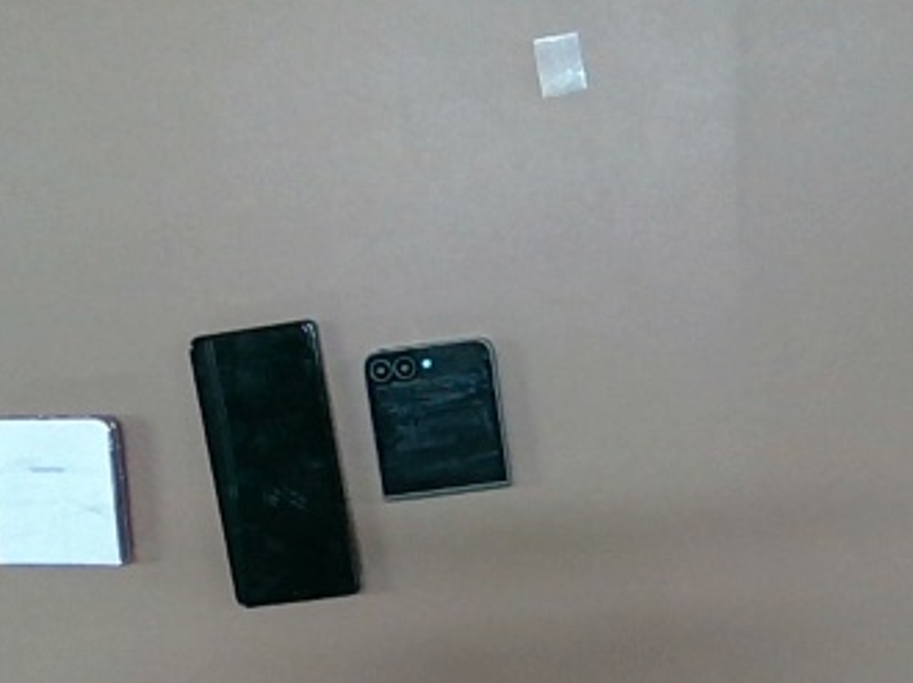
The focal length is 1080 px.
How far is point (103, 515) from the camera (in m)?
0.608
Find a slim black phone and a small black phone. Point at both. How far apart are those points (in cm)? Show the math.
Slim black phone: pixel (258, 377), depth ≈ 59.4 cm
Small black phone: pixel (432, 394), depth ≈ 59.8 cm
Difference across the image ≈ 9.7 cm
Depth difference = 59.8 - 59.4 = 0.4 cm
Straight-line distance = √(difference across the image² + depth difference²) = √(9.7² + 0.4²) = 9.7 cm
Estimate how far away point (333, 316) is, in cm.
59.6
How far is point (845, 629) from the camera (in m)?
0.617
